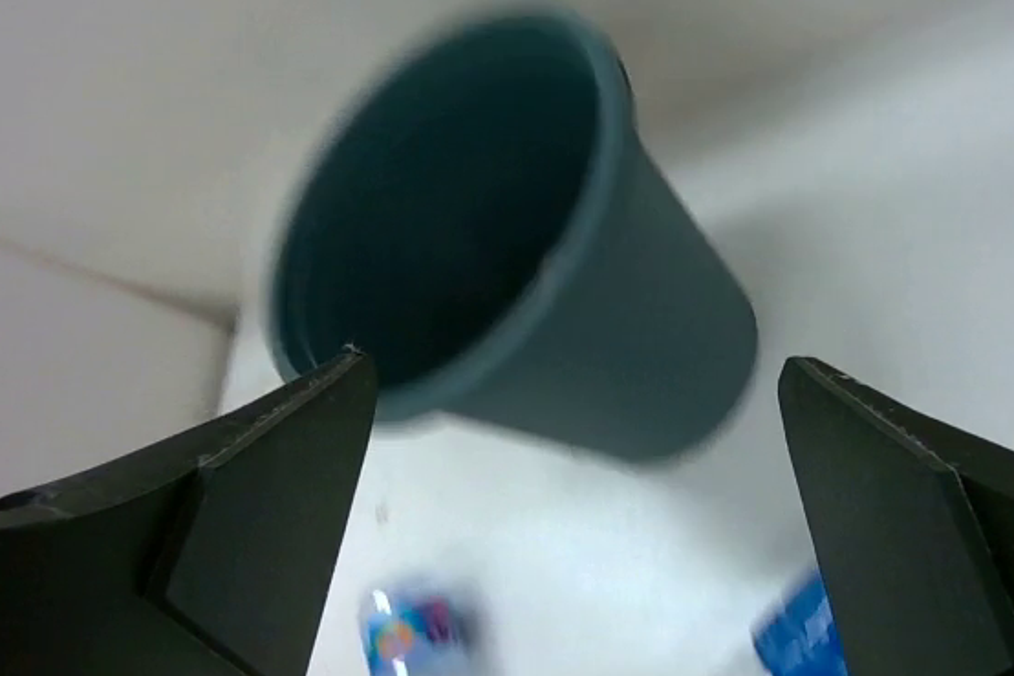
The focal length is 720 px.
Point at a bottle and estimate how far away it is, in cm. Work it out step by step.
Location: (420, 625)
Edge pixels: (369, 661), (479, 641)
Size in pixels = √((479 − 369)² + (661 − 641)²) = 112 px
True size ≈ 8.0 cm
Depth = focal length × true size ÷ size in pixels = 720 × 8.0 ÷ 112 = 51.4 cm
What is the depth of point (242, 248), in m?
0.755
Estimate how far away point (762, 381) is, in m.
0.495
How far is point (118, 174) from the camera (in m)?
0.640
